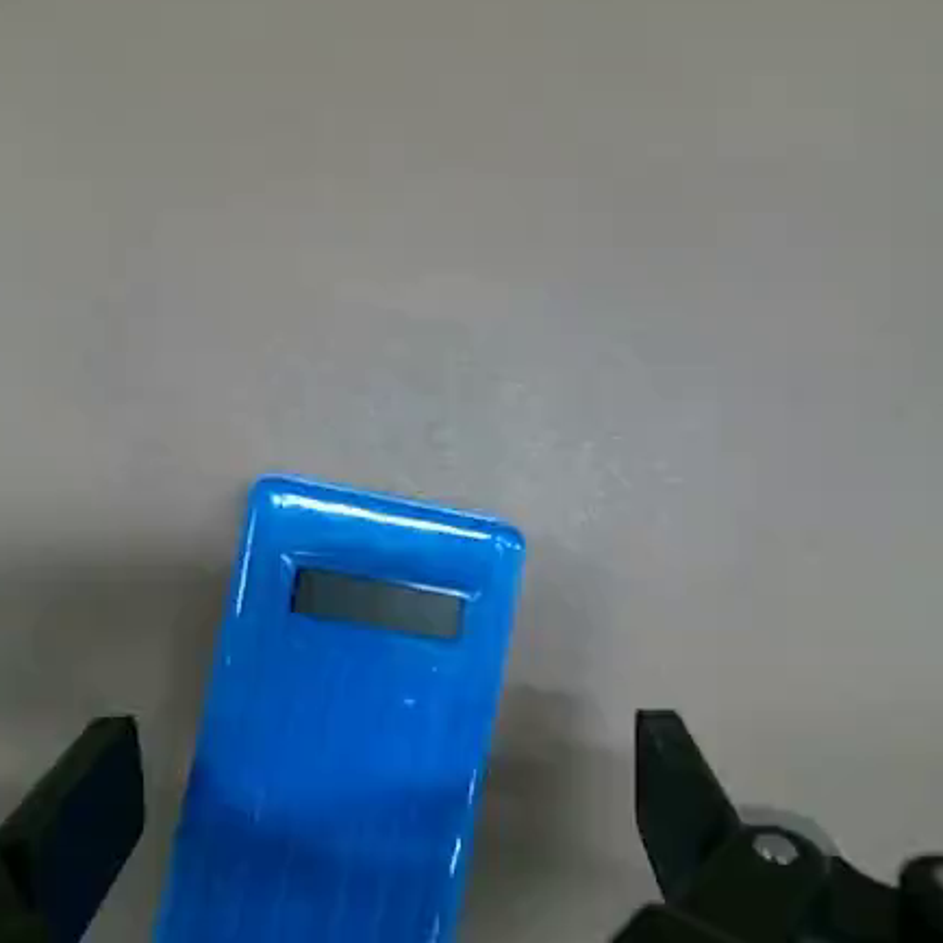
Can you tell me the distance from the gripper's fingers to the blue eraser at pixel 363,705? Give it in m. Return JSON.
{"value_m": 0.010}

